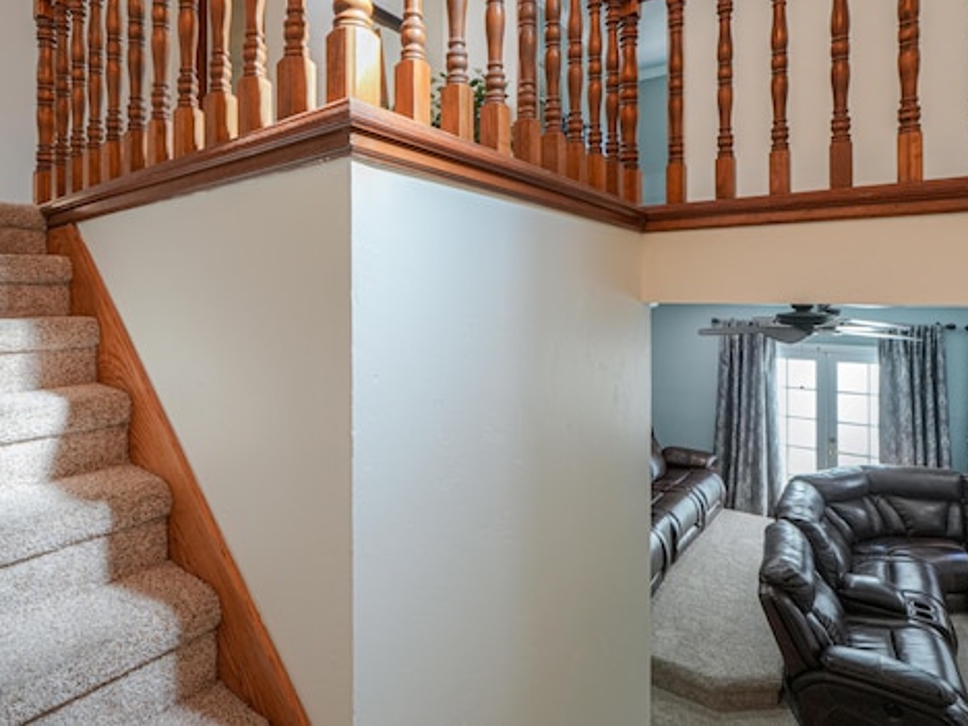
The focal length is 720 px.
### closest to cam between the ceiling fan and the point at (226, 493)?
The point at (226, 493).

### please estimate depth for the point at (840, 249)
255 centimeters.

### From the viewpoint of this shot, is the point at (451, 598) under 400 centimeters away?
Yes.

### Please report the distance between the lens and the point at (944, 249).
240 centimeters.

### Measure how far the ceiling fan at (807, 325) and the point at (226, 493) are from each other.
306 centimeters.

